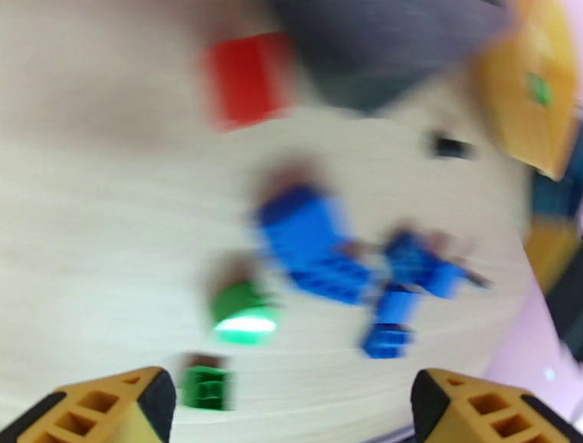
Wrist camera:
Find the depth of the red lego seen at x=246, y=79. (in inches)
5.3in.
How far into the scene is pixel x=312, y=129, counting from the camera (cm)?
19.1cm.
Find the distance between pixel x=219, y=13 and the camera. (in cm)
14.3cm.
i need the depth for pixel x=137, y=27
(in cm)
12.8cm.
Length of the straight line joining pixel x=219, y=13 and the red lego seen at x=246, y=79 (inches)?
2.1in.
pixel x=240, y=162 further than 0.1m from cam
Yes.
